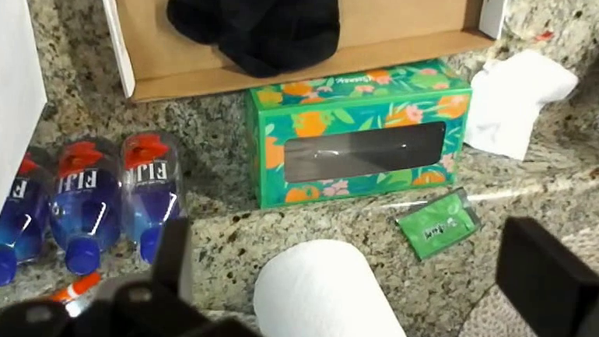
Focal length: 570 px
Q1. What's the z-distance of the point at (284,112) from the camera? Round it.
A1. 57 centimetres

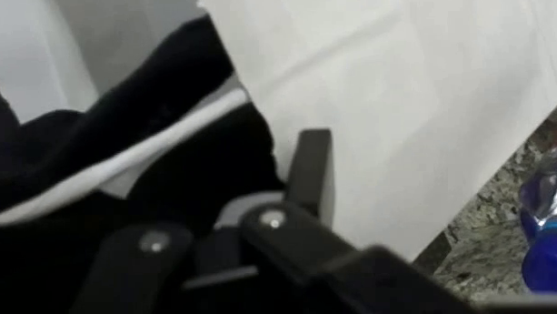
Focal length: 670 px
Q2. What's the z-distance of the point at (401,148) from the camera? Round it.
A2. 22 centimetres

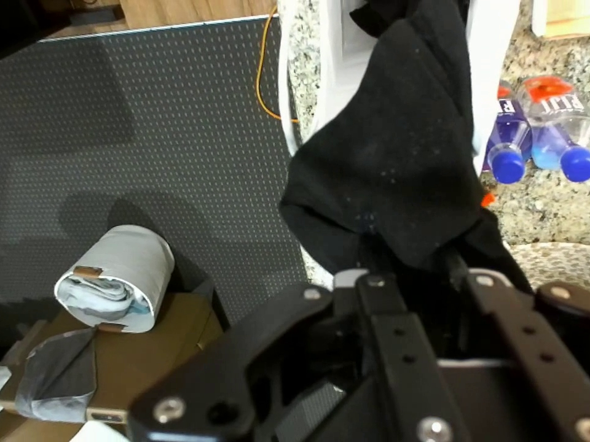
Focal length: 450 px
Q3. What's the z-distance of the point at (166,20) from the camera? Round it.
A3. 149 centimetres

